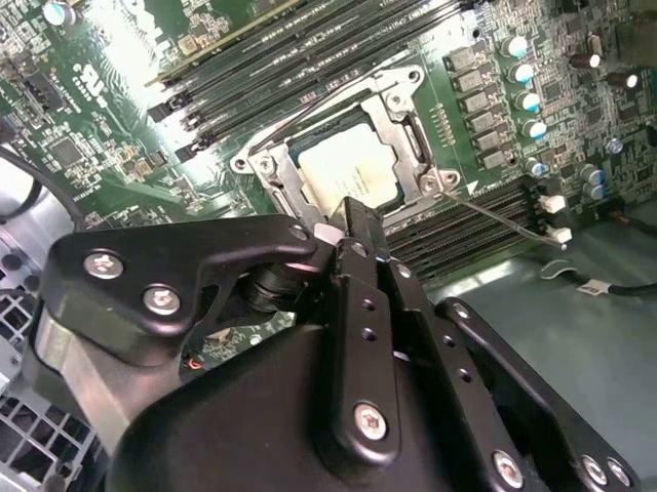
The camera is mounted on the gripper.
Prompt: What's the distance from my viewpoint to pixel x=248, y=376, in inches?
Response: 2.7 inches.

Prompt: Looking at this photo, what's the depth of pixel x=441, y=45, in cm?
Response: 18.6 centimeters.

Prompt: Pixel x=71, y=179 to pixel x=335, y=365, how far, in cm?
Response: 20.2 centimeters.

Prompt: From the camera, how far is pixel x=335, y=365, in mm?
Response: 72 millimeters.

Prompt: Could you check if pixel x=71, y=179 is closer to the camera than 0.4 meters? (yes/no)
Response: Yes.

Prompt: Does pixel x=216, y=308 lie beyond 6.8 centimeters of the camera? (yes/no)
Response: Yes.

